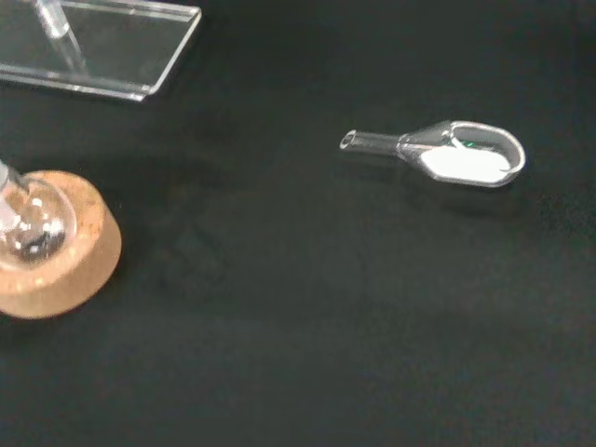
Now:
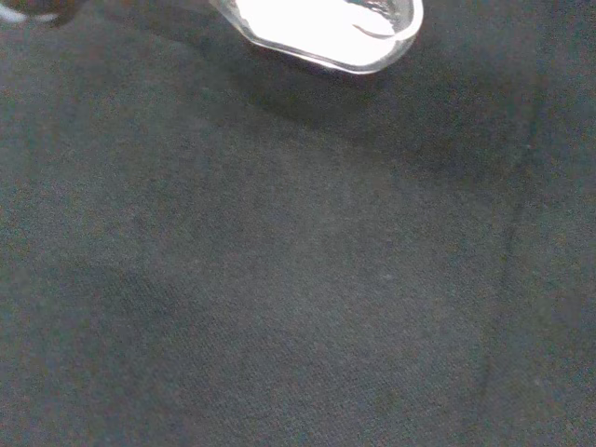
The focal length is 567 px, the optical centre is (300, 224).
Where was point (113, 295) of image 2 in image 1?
[420, 310]
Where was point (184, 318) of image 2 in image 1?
[457, 316]
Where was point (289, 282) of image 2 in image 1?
[498, 293]
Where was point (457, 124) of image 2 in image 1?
[553, 203]
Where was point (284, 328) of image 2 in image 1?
[503, 313]
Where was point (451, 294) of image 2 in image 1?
[576, 287]
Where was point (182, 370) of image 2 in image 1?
[465, 337]
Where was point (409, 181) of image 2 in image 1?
[538, 236]
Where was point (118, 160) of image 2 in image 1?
[395, 248]
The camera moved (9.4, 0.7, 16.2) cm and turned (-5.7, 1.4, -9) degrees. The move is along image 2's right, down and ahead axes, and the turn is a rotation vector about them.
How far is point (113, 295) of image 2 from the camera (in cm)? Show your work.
Same point in image 1: (420, 310)
Lens distortion: small
Without the rotation = (420, 310) rotated by (5.7, -1.4, 9) degrees = (394, 269)
Parallax in x = 394 - 113 = 281 px
Pixels from centre = 394 - 300 = 94 px
Depth = (focal length × move right - pixels from centre × move ahead) / parallax = (567 × 9.4 - 94 × 16.2) / 281 = (5329.8 - 1522.8) / 281 = 3807 / 281 = 13.5 cm
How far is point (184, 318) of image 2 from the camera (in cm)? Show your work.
Same point in image 1: (457, 316)
Lens distortion: small
Without the rotation = (457, 316) rotated by (5.7, -1.4, 9) degrees = (429, 280)
Parallax in x = 429 - 184 = 245 px
Pixels from centre = 429 - 300 = 129 px
Depth = (focal length × move right - pixels from centre × move ahead) / parallax = (567 × 9.4 - 129 × 16.2) / 245 = (5329.8 - 2089.8) / 245 = 3240 / 245 = 13.2 cm
